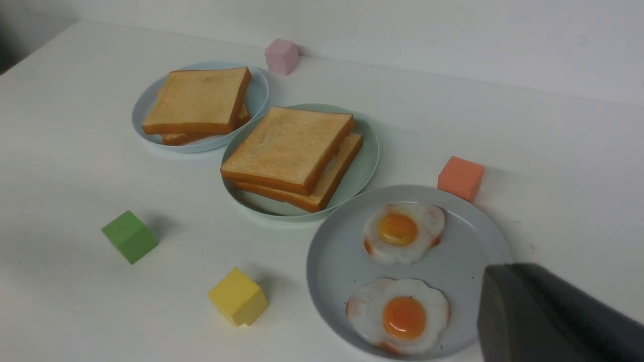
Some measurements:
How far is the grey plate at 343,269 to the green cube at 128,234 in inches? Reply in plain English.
Estimated: 8.6 inches.
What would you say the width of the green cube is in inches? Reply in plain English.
1.9 inches, roughly.
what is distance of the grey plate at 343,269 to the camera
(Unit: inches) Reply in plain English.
Looks like 17.4 inches.
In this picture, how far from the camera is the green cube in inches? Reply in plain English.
Approximately 18.2 inches.
